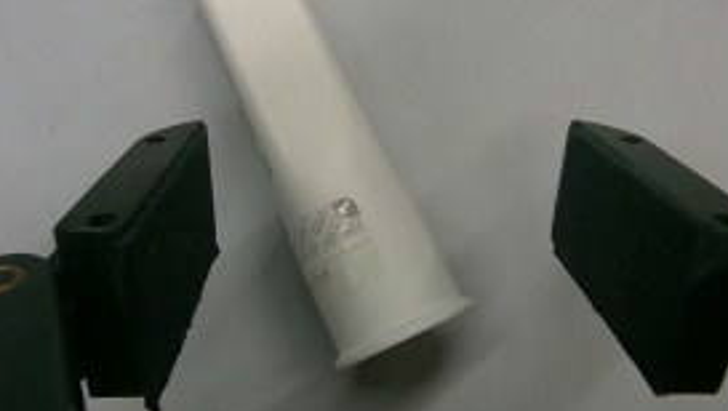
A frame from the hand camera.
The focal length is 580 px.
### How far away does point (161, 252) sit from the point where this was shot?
0.078 meters

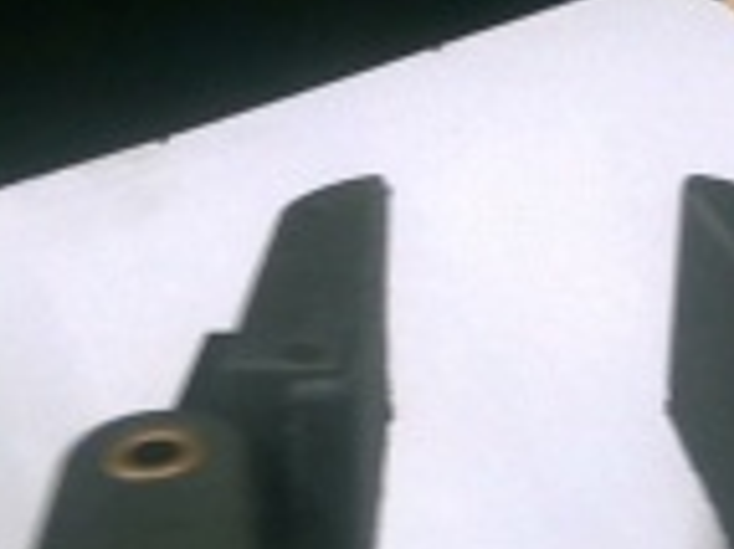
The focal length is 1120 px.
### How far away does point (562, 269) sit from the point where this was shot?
0.364 meters

